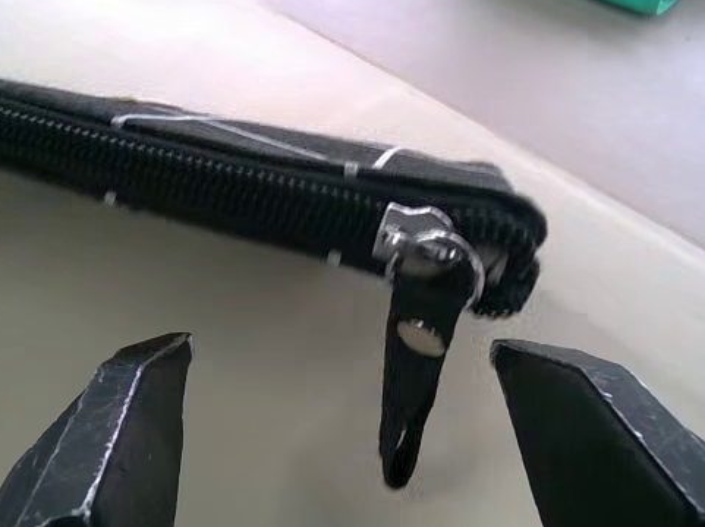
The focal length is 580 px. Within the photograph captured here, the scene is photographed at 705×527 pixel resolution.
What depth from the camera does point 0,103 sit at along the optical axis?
12.6 cm

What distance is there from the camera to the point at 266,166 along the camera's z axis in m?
0.112

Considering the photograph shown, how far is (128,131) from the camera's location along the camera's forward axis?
0.392 feet

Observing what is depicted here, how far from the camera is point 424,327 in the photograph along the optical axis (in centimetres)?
9.6

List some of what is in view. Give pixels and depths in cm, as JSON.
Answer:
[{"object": "grid pouch", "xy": [202, 158], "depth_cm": 11.5}]

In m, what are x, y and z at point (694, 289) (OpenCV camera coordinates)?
(0.095, 0.007, 0.169)

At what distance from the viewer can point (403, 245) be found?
9.6 cm

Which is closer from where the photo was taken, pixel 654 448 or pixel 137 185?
pixel 654 448

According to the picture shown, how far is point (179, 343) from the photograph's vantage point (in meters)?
0.095

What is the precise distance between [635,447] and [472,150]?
150 millimetres

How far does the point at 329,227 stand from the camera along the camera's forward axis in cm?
10.8

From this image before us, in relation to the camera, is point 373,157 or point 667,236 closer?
point 373,157

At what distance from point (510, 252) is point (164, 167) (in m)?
0.070

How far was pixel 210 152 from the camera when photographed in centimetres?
11.6

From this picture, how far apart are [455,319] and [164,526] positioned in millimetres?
52

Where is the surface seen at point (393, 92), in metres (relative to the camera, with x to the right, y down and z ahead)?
(0.015, -0.065, 0.225)

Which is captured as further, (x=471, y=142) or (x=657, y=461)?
(x=471, y=142)

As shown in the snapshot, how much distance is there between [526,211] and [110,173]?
0.277 feet
